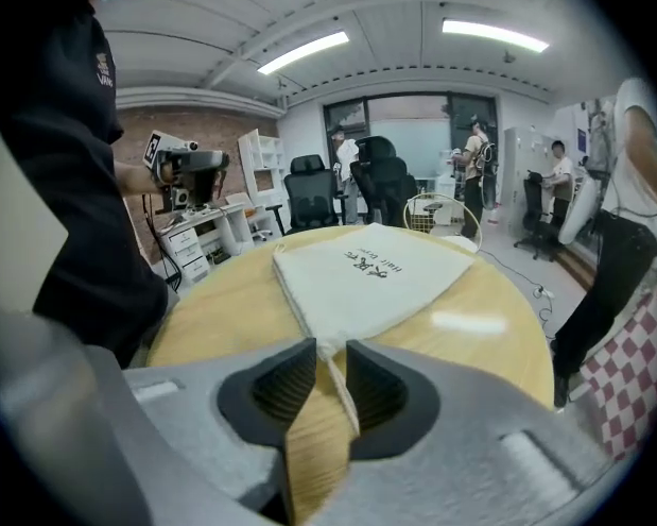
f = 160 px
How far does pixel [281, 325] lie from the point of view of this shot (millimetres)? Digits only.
198
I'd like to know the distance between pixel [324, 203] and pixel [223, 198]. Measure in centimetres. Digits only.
200
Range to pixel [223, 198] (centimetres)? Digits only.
236
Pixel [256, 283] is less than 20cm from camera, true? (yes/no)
no
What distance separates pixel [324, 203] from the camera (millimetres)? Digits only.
1590
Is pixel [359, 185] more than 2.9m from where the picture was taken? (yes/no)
no
